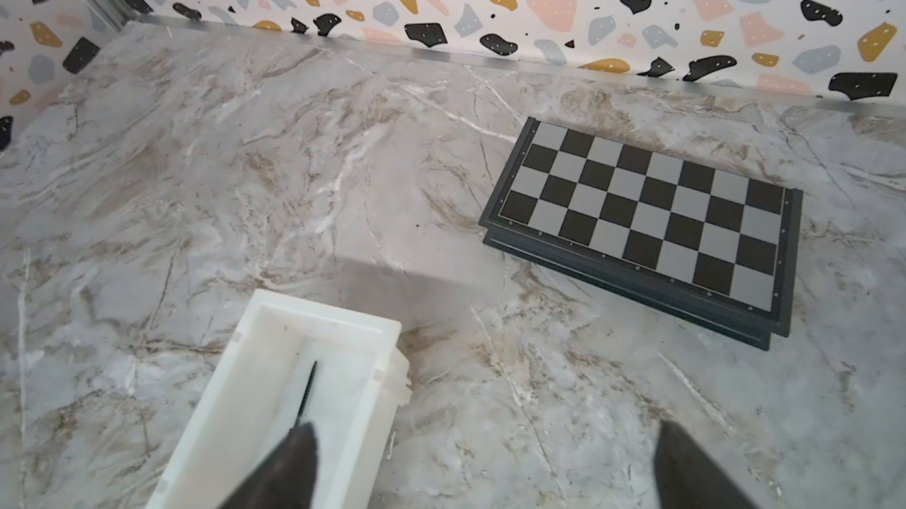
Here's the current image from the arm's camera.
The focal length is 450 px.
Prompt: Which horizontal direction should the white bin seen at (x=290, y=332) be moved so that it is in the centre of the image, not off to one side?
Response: right

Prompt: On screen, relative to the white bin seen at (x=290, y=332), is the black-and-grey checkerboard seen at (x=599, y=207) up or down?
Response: up

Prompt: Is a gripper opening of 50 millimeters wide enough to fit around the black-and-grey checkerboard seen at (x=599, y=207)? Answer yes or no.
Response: No.

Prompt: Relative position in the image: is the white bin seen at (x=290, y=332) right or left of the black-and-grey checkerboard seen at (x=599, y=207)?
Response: left

